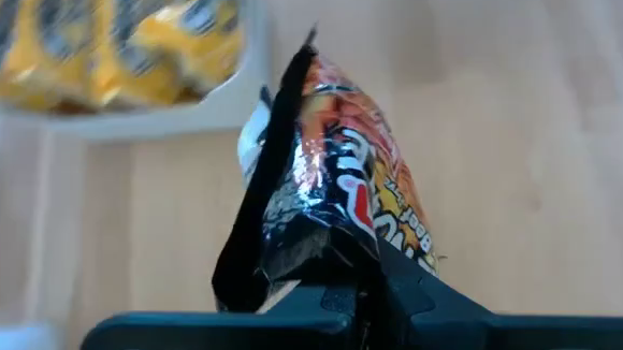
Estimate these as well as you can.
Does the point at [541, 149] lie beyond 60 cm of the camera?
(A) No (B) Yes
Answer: A
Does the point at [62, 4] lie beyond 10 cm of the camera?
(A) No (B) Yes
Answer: B
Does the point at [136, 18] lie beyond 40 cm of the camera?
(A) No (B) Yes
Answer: A
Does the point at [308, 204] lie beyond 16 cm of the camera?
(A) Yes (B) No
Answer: B
